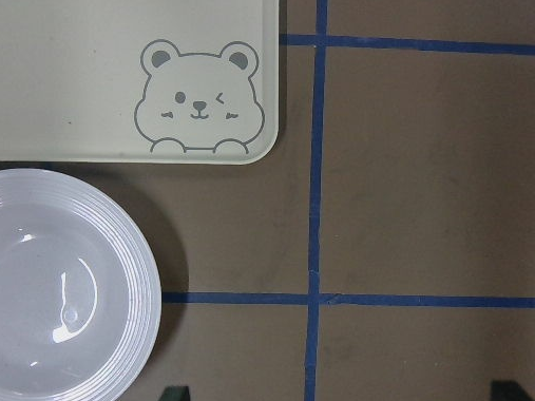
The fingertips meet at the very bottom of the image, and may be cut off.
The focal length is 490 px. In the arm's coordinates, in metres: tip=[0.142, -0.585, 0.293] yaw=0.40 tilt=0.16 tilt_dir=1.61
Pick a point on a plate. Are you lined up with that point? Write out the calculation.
Plate: pixel (51, 303)
Going straight down, the gripper lands at: (297, 291)
Error right in the image ≈ -0.223 m
Error up in the image ≈ -0.003 m
Image right, in the arm's axes = (cos(yaw), sin(yaw)) = (cos(0.40), sin(0.40)) = (0.921, 0.389)
Image up, in the arm's axes = (-sin(yaw), cos(yaw)) = (-0.389, 0.921)
Move = error right * image right + error up * image up = -0.223 * (0.921, 0.389) + (-0.003) * (-0.389, 0.921) = (-0.204, -0.090) m
New position = tip + move = (0.142, -0.585) + (-0.204, -0.090) = (-0.062, -0.675) m
Length of the move = sqrt((-0.204)^2 + (-0.090)^2) = 0.223 m
Lined up (within 0.02 m)? 0.223 >= 0.02, so no
